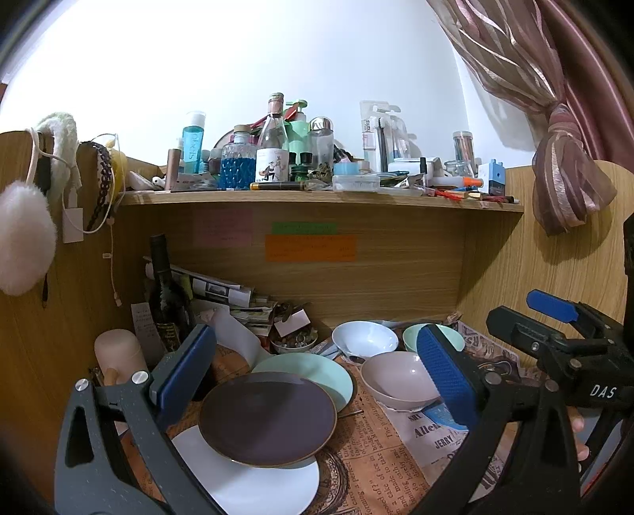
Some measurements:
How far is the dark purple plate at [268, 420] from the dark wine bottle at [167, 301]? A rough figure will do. 23 centimetres.
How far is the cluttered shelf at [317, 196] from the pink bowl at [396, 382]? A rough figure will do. 35 centimetres.
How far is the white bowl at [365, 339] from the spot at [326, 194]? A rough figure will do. 37 centimetres.
